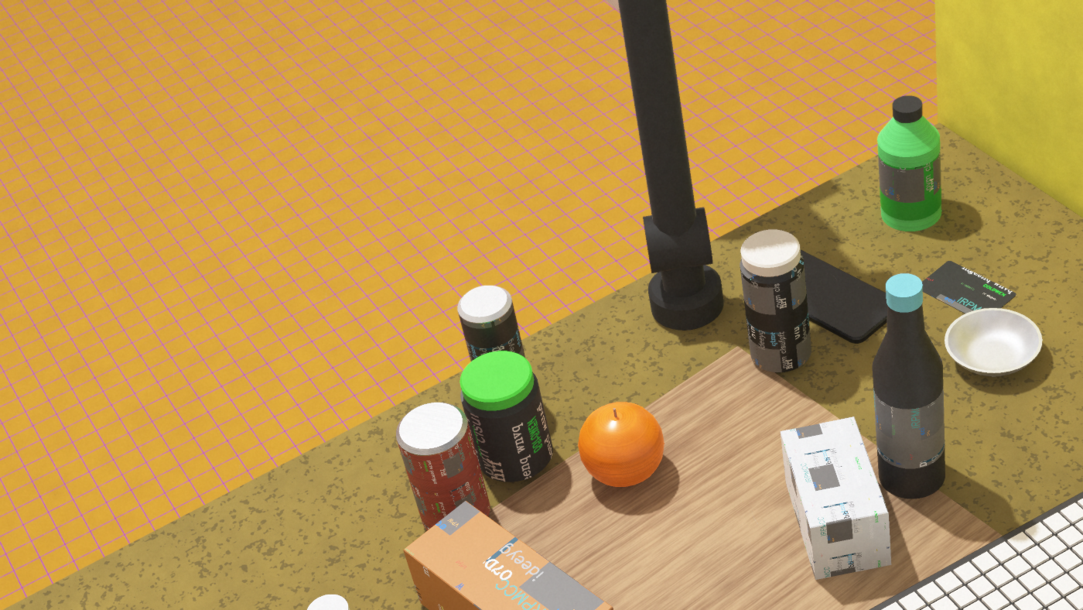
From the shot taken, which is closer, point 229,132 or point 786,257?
point 786,257

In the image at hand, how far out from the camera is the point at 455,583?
5.053ft

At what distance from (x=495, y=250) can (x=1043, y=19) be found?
69.63 inches

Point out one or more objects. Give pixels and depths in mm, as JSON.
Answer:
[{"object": "card", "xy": [965, 289], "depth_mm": 1821}, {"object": "bottle", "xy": [908, 397], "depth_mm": 1541}]

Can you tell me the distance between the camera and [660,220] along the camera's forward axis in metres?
1.776

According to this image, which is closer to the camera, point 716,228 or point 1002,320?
point 1002,320

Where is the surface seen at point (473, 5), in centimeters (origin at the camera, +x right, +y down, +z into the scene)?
(-15.6, -68.9, 413.6)

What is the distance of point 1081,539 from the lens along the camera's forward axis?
1540 millimetres

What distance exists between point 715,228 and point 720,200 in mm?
86

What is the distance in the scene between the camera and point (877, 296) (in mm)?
1824

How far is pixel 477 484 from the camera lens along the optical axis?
1.654 metres

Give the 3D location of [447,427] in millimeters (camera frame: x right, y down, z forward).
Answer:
(-84, 110, 1616)

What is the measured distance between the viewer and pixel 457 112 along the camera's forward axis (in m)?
3.821

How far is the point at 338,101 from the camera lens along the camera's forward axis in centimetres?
392.9

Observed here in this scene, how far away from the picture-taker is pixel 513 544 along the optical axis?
1.562m

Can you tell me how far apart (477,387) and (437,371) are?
156.2 centimetres

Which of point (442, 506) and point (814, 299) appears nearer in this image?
point (442, 506)

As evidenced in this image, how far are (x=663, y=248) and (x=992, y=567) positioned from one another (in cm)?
45.8
